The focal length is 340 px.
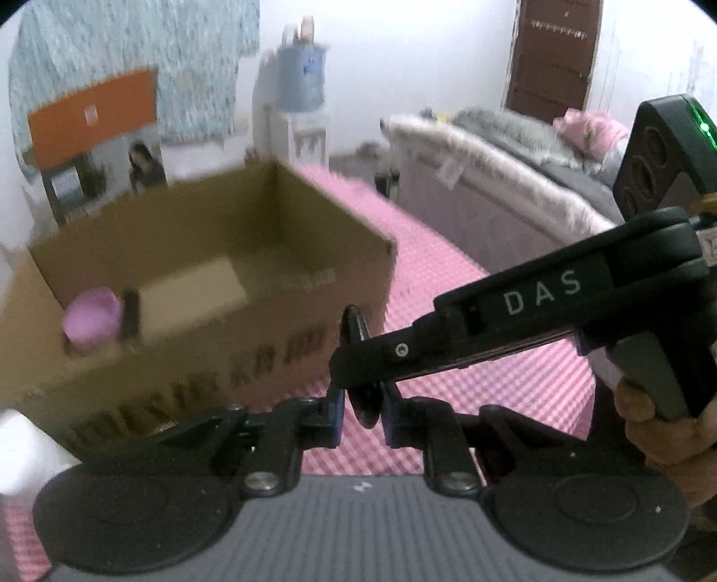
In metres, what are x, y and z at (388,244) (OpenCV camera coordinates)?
(0.018, -0.041, 0.219)

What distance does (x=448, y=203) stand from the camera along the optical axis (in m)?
0.72

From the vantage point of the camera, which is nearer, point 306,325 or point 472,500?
point 472,500

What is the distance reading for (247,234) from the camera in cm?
37.6

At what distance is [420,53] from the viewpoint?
176.1cm

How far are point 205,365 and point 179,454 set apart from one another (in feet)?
0.42

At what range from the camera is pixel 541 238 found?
54.0cm

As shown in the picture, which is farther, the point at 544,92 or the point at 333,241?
the point at 544,92

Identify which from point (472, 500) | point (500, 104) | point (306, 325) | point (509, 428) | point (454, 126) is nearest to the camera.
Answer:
point (472, 500)

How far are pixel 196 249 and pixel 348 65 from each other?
186.7cm

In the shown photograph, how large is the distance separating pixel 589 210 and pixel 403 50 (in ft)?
6.38

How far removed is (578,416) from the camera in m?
0.25

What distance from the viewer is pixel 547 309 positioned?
6.9 cm

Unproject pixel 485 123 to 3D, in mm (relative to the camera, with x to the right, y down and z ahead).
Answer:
(325, -476, 735)

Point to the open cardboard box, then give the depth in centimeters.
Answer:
(314,251), 32.8 centimeters

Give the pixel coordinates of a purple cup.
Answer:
(92,320)

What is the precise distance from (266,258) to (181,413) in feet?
0.74

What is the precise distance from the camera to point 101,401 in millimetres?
144

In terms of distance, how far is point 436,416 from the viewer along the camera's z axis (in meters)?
0.09
